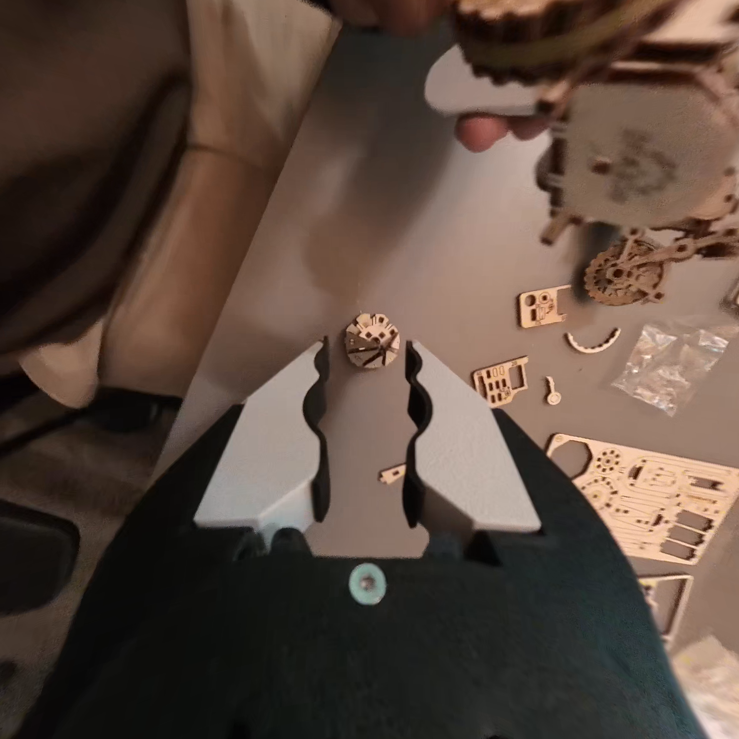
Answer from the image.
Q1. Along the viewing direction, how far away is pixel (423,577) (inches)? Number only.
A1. 2.0

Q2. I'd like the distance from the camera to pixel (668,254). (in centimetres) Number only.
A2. 15.7

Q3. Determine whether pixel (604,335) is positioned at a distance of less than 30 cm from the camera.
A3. yes

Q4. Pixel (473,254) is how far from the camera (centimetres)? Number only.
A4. 18.6

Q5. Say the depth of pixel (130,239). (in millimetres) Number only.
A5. 218

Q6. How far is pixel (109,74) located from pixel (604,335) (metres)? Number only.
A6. 0.316

